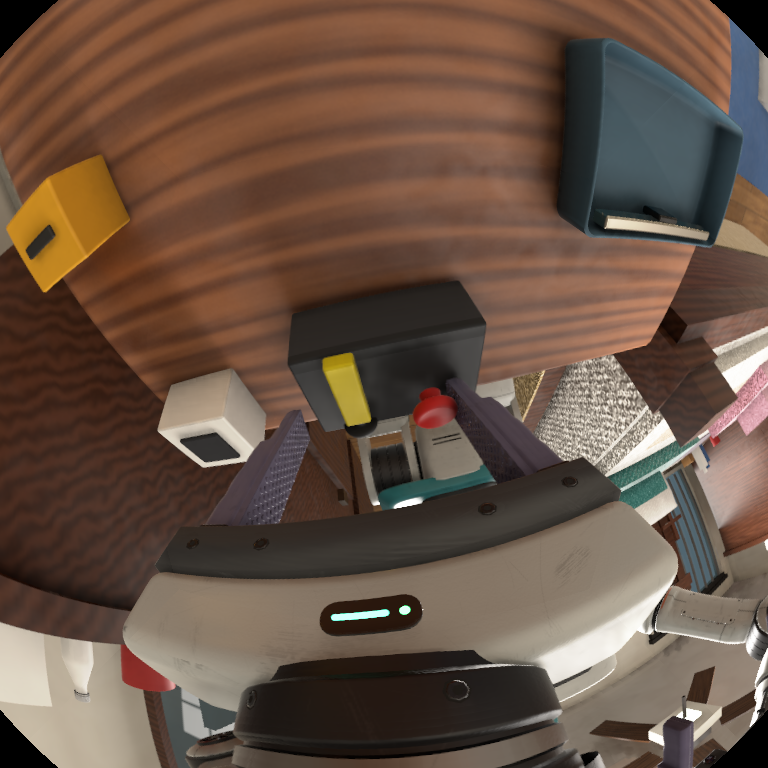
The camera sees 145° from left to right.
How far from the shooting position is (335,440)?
52.91 inches

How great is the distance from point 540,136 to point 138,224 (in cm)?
24.7

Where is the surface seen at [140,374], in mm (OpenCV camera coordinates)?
(-217, -8, 210)

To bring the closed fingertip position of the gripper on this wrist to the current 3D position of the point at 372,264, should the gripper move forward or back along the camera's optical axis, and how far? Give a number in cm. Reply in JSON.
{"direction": "back", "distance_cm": 2.5}

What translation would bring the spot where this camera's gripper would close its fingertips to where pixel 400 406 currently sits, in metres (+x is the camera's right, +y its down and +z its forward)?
(0.017, -0.002, 0.012)

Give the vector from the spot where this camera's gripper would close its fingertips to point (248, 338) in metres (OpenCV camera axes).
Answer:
(-0.095, -0.052, 0.002)

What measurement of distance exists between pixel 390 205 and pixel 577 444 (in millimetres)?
1008

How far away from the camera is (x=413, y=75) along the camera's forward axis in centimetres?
9.4

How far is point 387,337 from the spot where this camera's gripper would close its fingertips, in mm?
58

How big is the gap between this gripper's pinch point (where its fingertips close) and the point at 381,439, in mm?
1808

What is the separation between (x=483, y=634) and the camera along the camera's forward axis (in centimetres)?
3.6

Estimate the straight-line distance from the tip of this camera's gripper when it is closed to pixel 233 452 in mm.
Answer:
127

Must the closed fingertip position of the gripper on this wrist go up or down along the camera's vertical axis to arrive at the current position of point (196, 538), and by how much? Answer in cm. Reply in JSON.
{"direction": "down", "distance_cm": 2.8}

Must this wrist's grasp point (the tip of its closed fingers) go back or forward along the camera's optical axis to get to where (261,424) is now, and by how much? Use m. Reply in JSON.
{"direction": "forward", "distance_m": 0.055}

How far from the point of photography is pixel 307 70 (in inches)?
3.38

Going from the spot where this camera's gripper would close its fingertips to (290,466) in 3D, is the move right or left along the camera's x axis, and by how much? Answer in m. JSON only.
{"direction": "left", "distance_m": 0.047}

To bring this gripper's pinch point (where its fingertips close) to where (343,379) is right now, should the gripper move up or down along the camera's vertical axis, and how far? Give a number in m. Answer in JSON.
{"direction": "up", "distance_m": 0.021}

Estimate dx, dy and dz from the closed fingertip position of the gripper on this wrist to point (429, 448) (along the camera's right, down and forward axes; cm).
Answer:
(10.0, 11.5, 40.7)

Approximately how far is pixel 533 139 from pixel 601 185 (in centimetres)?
6.6

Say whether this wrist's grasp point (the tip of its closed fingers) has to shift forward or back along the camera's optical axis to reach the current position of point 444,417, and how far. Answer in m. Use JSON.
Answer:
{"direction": "back", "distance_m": 0.026}
